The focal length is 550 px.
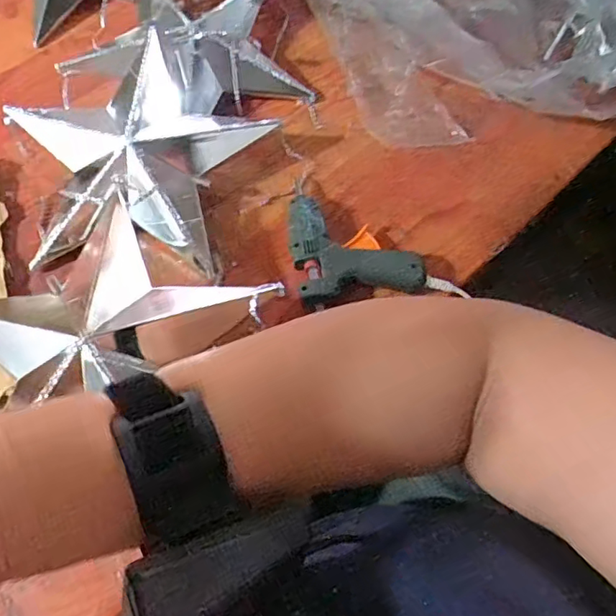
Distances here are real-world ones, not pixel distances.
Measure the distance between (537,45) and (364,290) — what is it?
0.37 metres

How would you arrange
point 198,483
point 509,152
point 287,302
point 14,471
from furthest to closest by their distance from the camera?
point 509,152
point 287,302
point 198,483
point 14,471

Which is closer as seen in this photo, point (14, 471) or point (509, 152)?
point (14, 471)

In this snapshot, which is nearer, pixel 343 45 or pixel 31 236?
pixel 31 236

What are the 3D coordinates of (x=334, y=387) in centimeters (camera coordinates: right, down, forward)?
(1.1, 3.4, 23.8)

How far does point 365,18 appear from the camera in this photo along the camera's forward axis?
0.58m

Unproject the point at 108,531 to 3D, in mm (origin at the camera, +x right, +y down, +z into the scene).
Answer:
(-74, 82, 203)

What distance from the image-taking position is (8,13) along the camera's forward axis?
2.025 ft

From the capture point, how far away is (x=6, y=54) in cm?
59.8

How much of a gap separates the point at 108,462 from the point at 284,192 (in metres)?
0.38

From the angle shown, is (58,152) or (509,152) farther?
(509,152)

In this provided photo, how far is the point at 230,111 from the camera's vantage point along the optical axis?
56.7 cm

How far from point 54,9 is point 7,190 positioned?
0.26m

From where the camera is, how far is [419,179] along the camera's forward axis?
0.55 m

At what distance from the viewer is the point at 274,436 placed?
0.23 meters

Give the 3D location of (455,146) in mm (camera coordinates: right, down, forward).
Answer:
(150, -165, 555)

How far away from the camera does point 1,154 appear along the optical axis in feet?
1.79

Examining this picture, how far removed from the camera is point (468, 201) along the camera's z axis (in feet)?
1.76

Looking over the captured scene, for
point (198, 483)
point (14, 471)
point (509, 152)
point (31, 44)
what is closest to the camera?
point (14, 471)

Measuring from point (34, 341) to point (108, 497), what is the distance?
9.21 inches

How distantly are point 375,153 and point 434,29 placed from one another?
15.5 centimetres

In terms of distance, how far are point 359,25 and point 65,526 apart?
569 millimetres

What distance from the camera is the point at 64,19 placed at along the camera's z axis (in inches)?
24.03
